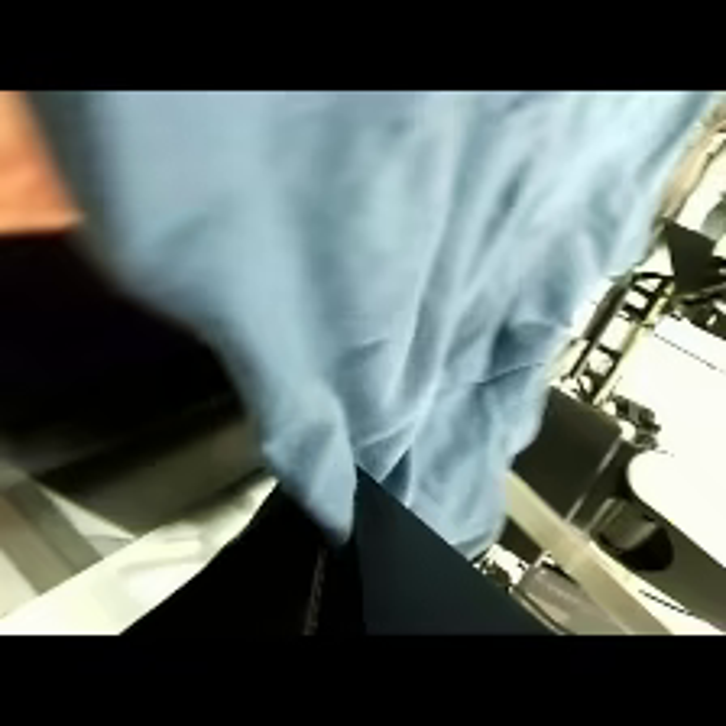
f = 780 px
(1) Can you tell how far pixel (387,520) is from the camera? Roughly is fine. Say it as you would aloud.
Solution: Six inches.
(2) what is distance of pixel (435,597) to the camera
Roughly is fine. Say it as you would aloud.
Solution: Five inches.
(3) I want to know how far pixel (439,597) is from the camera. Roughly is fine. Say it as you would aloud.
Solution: Five inches.
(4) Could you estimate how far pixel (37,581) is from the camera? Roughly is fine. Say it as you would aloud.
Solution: Six inches.
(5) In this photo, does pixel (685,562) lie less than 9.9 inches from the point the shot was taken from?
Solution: No.
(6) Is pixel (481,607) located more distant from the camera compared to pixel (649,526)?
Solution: No.
